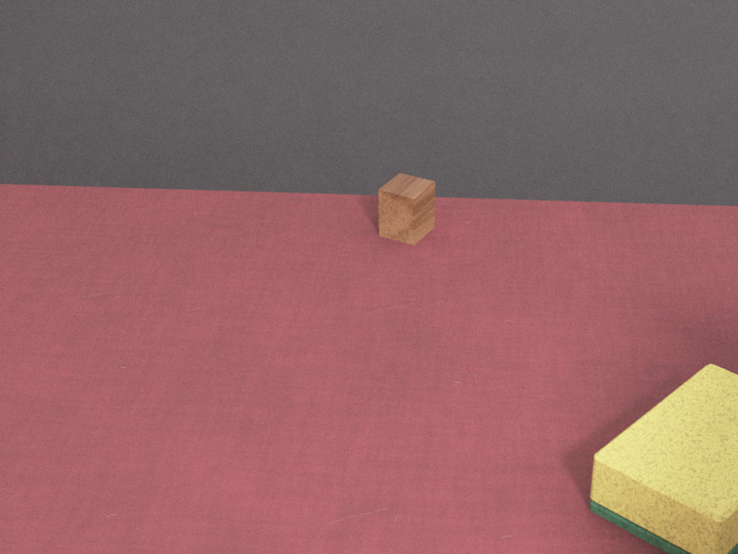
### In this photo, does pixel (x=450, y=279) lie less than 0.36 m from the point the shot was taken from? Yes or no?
no

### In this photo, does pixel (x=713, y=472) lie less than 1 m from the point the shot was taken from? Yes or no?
yes

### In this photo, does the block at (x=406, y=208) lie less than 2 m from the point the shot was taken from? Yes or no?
yes

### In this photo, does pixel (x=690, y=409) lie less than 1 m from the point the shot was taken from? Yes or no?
yes

